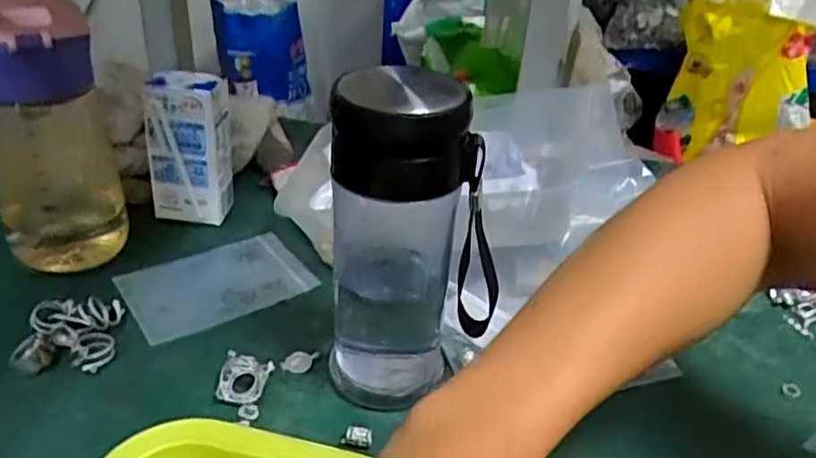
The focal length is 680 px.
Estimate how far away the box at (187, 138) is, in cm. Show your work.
Endpoints: (184, 71), (193, 223)
True size ≈ 11.7 cm
Size in pixels = √((193 - 184)² + (223 - 71)²) = 152 px
Depth = focal length · true size / size in pixels = 680 · 11.7 / 152 = 52.3 cm
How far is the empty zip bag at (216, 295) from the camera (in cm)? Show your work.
Endpoints: (130, 312), (301, 262)
True size ≈ 12.5 cm
Size in pixels = √((301 - 130)² + (312 - 262)²) = 178 px
Depth = focal length · true size / size in pixels = 680 · 12.5 / 178 = 47.8 cm
